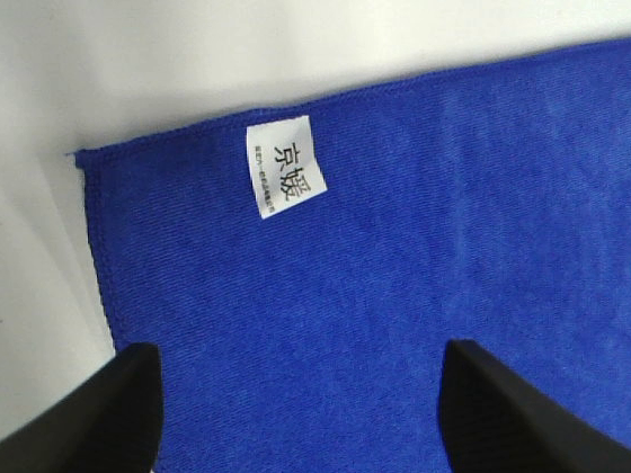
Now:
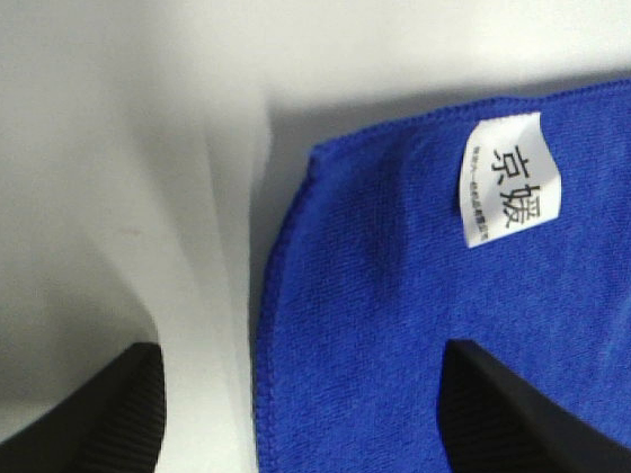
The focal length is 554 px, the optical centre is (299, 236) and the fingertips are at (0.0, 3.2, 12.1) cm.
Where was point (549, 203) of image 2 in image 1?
[314, 179]
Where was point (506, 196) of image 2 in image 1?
[283, 178]
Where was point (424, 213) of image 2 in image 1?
[229, 198]
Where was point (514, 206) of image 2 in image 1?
[287, 184]
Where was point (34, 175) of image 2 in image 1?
out of view
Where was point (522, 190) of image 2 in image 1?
[292, 172]
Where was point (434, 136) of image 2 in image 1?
[210, 141]
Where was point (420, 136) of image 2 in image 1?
[195, 142]
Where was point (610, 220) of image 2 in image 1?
[414, 193]
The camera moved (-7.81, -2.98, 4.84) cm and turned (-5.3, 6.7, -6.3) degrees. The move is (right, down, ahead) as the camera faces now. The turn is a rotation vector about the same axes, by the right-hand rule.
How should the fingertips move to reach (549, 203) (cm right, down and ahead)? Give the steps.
In image 1: (314, 179)
Lens distortion: small
Without the rotation = (314, 179) rotated by (5.3, -6.7, 6.3) degrees = (258, 125)
Shift in x = 258 - 549 = -291 px
Pixels from centre = 258 - 299 = -41 px
Depth = (focal length × move right - pixels from centre × move ahead) / shift = (554 × (-7.81) - (-41) × 4.84) / (-291) = (-4326.74 - (-198.44)) / (-291) = -4128.3 / (-291) = 14.2 cm
Right of the camera = (x - centre x) × depth / focal length = (549 - 299) × 14.2 / 554 = 6.4 cm
Down from the camera = (y - centre y) × depth / focal length = (203 - 236) × 14.2 / 554 = -0.8 cm
Offset = (right, down, depth) - fingertips = (6.4, -0.8, 14.2) - (0.0, 3.2, 12.1) = (6.4, -4.0, 2.1) cm
Is that point where the fingertips would close? no
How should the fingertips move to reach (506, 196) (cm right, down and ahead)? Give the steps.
In image 1: (283, 178)
Lens distortion: small
Without the rotation = (283, 178) rotated by (5.3, -6.7, 6.3) degrees = (227, 120)
Shift in x = 227 - 506 = -279 px
Pixels from centre = 227 - 299 = -72 px
Depth = (focal length × move right - pixels from centre × move ahead) / shift = (554 × (-7.81) - (-72) × 4.84) / (-279) = (-4326.74 - (-348.48)) / (-279) = -3978.26 / (-279) = 14.3 cm
Right of the camera = (x - centre x) × depth / focal length = (506 - 299) × 14.3 / 554 = 5.3 cm
Down from the camera = (y - centre y) × depth / focal length = (196 - 236) × 14.3 / 554 = -1.0 cm
Offset = (right, down, depth) - fingertips = (5.3, -1.0, 14.3) - (0.0, 3.2, 12.1) = (5.3, -4.2, 2.2) cm
Is that point where the fingertips would close? no
